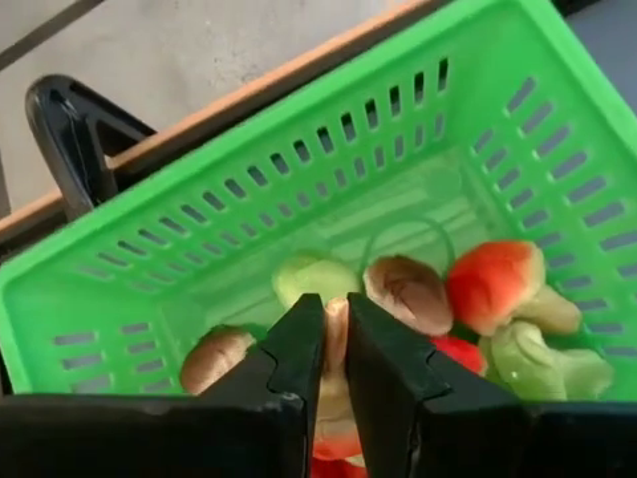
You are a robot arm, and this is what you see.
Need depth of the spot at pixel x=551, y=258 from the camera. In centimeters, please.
12.9 centimeters.
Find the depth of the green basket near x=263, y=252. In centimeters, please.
15.5 centimeters.
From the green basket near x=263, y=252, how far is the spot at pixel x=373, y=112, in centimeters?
6.4 centimeters.
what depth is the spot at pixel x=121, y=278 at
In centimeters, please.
13.3 centimeters.
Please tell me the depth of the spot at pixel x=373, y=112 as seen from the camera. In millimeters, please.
119 millimeters.
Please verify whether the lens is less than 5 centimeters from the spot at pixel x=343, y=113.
No.
